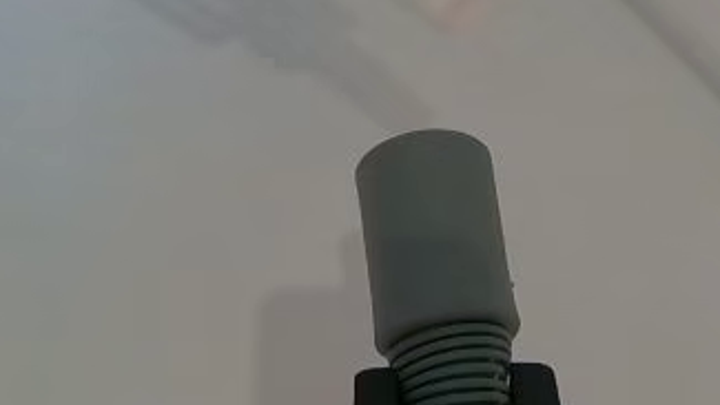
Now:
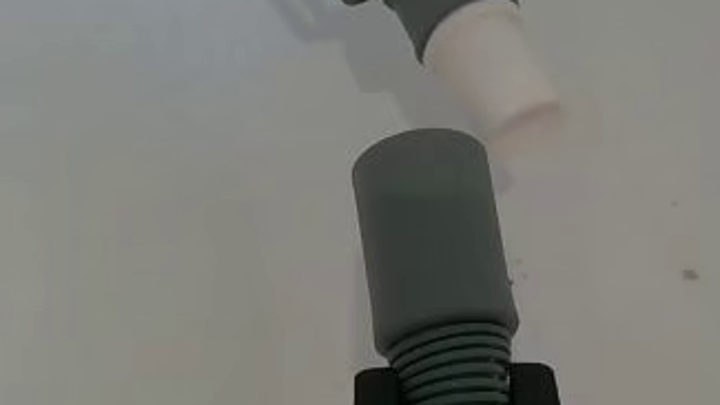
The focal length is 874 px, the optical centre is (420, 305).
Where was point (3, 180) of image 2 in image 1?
out of view
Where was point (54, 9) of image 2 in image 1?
out of view
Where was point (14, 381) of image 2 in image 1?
out of view
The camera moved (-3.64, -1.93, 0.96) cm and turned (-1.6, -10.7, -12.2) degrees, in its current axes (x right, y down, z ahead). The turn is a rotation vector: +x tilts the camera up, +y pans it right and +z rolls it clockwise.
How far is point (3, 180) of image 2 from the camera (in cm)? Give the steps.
Same point in image 1: out of view, so can't triangulate
Depth by eye ≈ 21.6 cm
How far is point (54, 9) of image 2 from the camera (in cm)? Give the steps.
Same point in image 1: out of view, so can't triangulate
Depth by eye ≈ 24.0 cm
